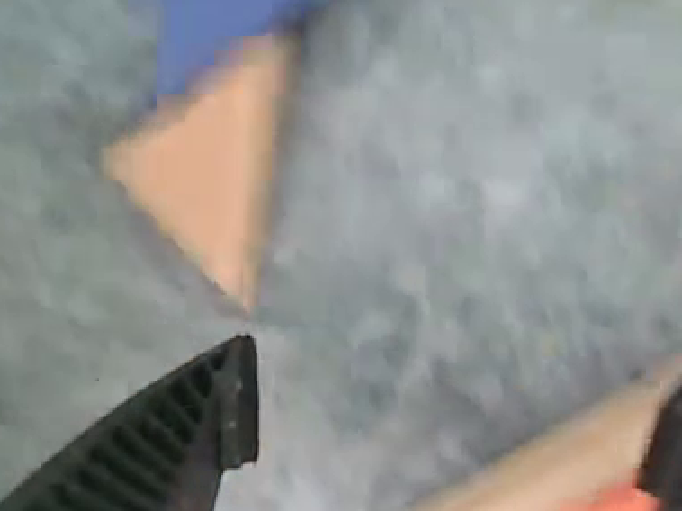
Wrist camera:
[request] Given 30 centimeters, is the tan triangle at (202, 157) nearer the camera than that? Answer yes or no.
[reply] yes
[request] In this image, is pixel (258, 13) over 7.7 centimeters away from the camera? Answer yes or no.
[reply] yes
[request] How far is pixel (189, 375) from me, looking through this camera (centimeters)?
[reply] The camera is 11.3 centimeters from pixel (189, 375).
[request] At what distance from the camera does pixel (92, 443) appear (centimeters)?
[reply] Around 9.9 centimeters.
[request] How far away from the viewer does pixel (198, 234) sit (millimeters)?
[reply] Somewhere near 137 millimeters.
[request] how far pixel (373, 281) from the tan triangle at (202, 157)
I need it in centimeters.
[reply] Looks like 3.8 centimeters.
